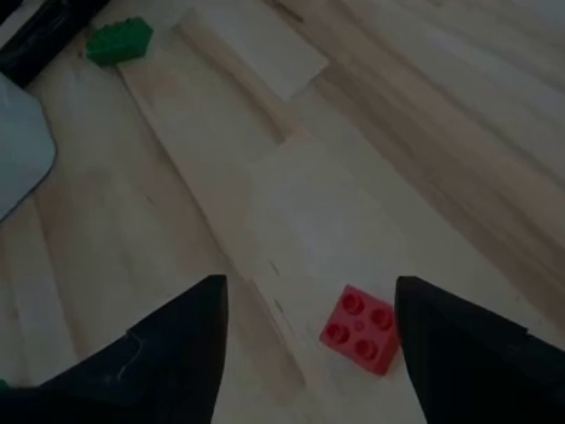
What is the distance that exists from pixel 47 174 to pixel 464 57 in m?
0.38

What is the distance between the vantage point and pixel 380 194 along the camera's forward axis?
0.872 ft

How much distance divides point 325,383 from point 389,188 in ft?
0.37

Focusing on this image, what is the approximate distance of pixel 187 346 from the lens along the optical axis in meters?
0.07

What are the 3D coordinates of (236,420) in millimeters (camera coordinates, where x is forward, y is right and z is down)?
(253, -25, 116)

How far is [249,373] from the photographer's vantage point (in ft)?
0.85

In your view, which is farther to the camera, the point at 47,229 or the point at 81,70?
the point at 81,70

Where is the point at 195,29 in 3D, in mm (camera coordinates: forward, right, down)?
(413, -78, -164)

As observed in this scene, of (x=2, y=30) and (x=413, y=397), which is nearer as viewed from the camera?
(x=413, y=397)

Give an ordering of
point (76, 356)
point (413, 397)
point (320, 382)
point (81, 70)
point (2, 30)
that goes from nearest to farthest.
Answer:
1. point (413, 397)
2. point (320, 382)
3. point (76, 356)
4. point (81, 70)
5. point (2, 30)

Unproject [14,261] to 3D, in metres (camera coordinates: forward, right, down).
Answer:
(0.408, -0.241, 0.044)

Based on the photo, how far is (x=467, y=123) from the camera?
258mm

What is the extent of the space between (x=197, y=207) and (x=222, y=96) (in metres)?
0.09

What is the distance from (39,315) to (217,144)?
0.655ft

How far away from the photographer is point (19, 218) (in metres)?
0.43

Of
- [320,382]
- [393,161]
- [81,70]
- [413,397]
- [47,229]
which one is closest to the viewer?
[413,397]

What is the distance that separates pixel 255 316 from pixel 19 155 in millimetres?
282

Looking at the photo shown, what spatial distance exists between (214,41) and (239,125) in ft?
0.33

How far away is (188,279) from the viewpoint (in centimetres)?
30.7

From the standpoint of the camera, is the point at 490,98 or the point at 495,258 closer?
the point at 495,258

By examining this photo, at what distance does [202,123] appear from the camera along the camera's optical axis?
0.36 meters

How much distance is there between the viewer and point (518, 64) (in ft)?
0.84

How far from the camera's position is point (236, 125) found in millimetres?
341
